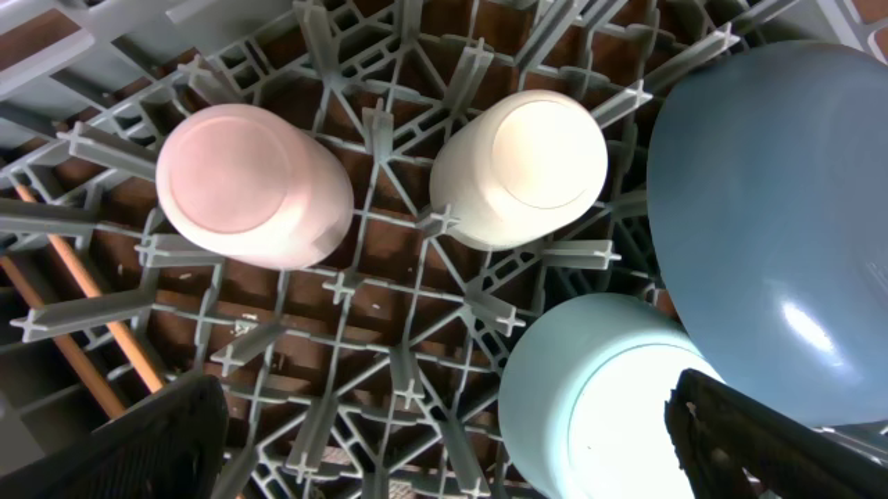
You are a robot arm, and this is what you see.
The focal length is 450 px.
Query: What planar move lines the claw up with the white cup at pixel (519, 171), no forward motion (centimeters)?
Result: right: 3.1 cm; up: 2.5 cm
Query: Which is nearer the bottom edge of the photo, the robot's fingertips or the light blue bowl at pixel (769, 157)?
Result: the robot's fingertips
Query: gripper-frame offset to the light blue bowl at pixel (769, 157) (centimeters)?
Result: right: 13.6 cm; up: 2.8 cm; forward: 11.3 cm
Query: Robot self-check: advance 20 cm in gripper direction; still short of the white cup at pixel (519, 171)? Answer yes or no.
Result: no
